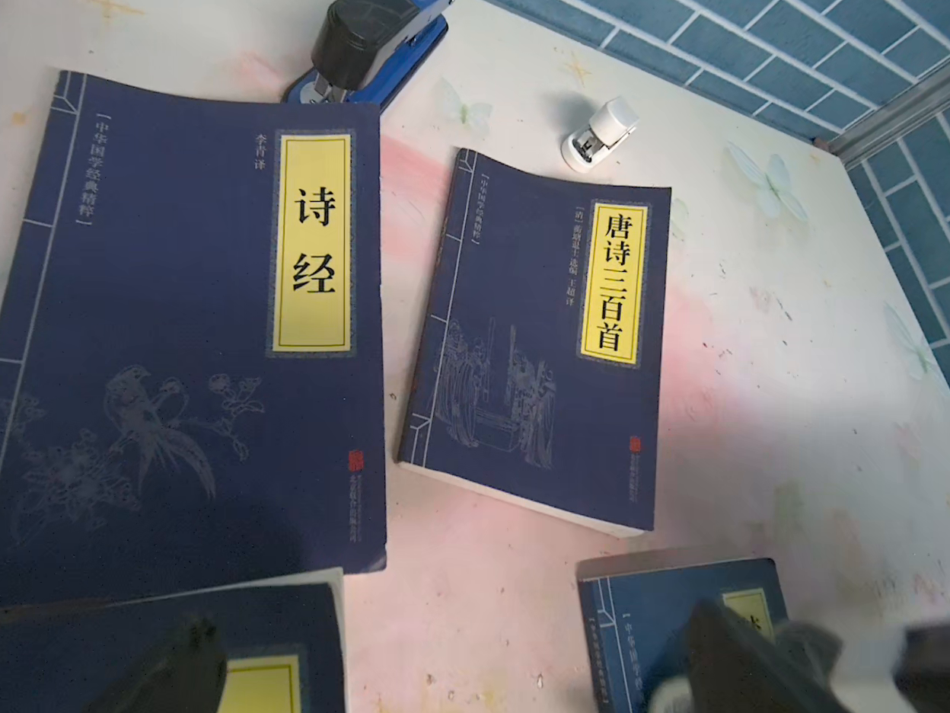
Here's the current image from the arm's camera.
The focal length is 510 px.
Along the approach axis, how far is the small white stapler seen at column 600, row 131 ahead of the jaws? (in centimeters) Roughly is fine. 29 cm.
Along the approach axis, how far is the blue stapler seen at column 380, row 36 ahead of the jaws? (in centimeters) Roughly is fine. 19 cm.
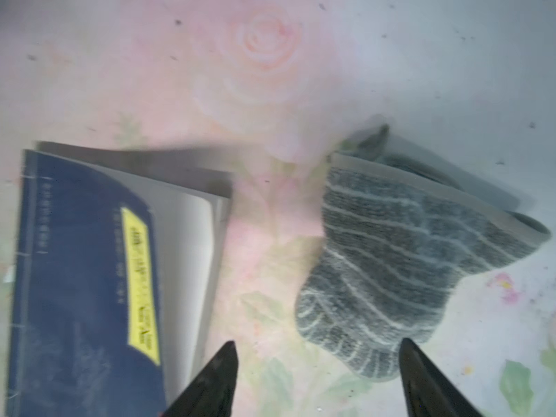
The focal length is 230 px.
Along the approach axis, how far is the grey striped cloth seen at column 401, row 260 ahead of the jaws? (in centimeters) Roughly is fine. 4 cm.
